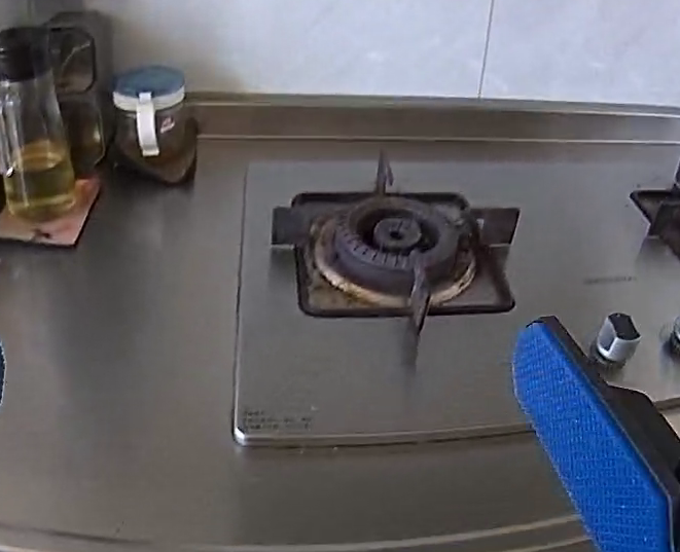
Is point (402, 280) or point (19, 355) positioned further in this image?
point (402, 280)

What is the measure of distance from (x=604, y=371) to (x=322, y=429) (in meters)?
0.240

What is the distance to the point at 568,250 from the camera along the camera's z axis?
0.626m

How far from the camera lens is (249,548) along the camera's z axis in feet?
1.199

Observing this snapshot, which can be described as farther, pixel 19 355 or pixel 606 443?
pixel 19 355

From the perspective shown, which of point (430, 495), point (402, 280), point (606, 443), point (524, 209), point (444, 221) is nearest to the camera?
point (606, 443)

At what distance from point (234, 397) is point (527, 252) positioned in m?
0.327

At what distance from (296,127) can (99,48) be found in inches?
10.63

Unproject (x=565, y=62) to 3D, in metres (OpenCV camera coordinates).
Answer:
(0.317, -0.278, 0.795)

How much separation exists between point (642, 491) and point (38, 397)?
44.7 centimetres

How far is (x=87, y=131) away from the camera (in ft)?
2.199

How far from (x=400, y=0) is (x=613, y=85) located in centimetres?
34.9

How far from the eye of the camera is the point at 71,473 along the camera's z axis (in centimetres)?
38.8

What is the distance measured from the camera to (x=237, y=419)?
432 mm

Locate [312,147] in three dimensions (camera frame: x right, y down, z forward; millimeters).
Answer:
(-34, -161, 781)

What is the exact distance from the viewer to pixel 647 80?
2.717 ft

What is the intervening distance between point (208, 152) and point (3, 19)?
0.295 meters

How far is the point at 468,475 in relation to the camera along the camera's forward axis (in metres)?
0.421

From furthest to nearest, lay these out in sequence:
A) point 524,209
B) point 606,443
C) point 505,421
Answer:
point 524,209
point 505,421
point 606,443

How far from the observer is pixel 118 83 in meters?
0.660

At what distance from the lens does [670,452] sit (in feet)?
0.268

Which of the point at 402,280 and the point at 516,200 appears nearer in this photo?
the point at 402,280

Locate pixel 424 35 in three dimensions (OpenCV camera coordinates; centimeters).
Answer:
(11.2, -29.7, 75.0)
